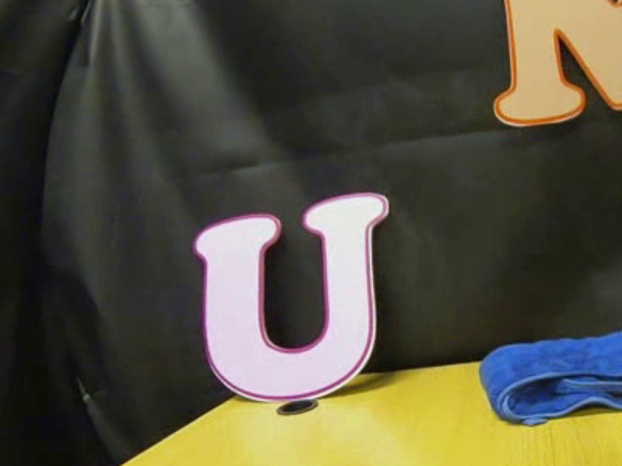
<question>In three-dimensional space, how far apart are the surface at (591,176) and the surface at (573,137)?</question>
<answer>2.5 inches.</answer>
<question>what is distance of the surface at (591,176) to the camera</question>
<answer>21.4 inches.</answer>
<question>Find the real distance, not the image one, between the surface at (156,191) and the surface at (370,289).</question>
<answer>15.4 inches.</answer>
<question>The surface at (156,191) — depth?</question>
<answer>30.4 inches.</answer>
